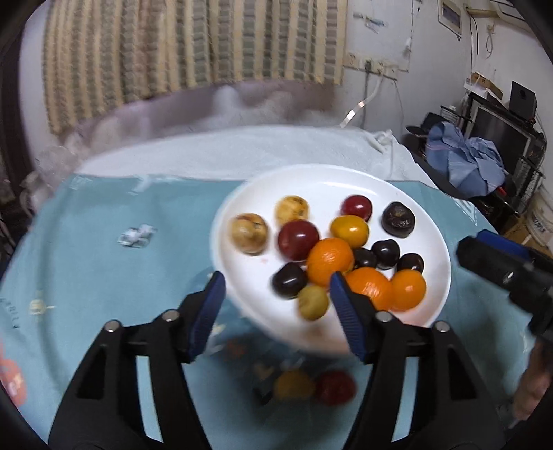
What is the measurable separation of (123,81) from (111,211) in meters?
0.702

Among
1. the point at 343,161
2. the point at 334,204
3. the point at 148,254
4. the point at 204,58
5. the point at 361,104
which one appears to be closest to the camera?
the point at 148,254

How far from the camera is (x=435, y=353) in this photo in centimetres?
4.7

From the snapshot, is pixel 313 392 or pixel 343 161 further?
pixel 343 161

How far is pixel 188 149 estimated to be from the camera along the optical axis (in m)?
0.417

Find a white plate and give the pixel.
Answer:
(242,208)

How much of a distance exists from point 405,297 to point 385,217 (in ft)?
0.387

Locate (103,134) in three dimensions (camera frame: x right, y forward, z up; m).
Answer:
(-0.867, 0.736, 0.424)

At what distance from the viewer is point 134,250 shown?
20.7 cm

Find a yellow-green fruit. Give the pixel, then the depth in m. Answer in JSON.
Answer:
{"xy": [313, 302], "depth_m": 0.150}

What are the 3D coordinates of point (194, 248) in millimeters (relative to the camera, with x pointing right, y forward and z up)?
(-89, 216, -31)

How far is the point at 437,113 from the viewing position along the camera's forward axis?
0.917 m

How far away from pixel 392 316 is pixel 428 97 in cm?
141.3

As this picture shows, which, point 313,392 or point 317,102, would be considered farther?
point 317,102

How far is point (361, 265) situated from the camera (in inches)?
6.99

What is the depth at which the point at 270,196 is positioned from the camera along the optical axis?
0.877ft

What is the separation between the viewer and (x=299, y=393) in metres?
0.107

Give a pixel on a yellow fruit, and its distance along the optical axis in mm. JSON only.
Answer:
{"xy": [294, 384], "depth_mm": 110}

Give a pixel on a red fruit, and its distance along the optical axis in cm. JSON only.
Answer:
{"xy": [334, 387], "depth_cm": 10.7}

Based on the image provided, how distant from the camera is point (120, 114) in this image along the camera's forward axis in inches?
28.00

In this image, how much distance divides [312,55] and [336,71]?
0.387 ft
